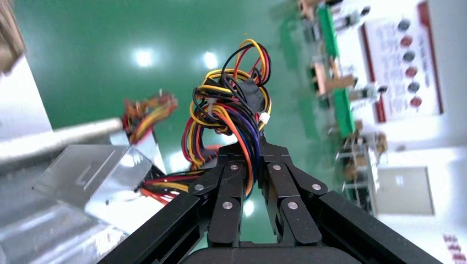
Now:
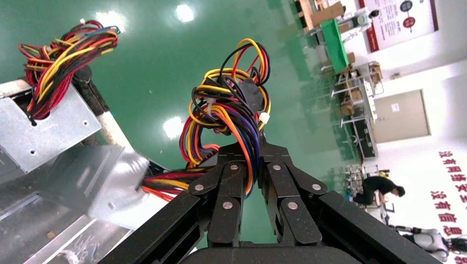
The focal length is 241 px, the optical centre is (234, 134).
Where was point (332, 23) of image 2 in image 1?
[343, 91]
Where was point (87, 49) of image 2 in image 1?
[163, 112]
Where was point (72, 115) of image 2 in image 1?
[146, 146]
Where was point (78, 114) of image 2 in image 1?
[149, 145]
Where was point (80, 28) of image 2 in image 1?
[157, 96]
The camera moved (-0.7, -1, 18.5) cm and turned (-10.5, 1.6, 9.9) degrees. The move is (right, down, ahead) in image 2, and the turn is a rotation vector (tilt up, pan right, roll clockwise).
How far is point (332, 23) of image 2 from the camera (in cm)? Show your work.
In image 1: (343, 91)
Lens distortion: small
With the camera's turn undone = (343, 91) rotated by (10.5, -1.6, -9.9) degrees = (328, 26)
Disparity in x = 328 − 332 = -4 px, too small to triangulate
Depth by eye ≈ 478.4 cm
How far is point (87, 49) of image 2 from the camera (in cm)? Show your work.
In image 1: (163, 112)
Lens distortion: small
With the camera's turn undone = (163, 112) rotated by (10.5, -1.6, -9.9) degrees = (147, 80)
Disparity in x = 147 − 87 = 60 px
Pixels from centre = 147 − 234 = -87 px
Depth = (focal length × move right − pixels from centre × move ahead) ÷ disparity = (241 × (-0.7) − (-87) × 18.5) ÷ 60 = (-168.7 − (-1609.5)) ÷ 60 = 1440.8 ÷ 60 = 24.0 cm
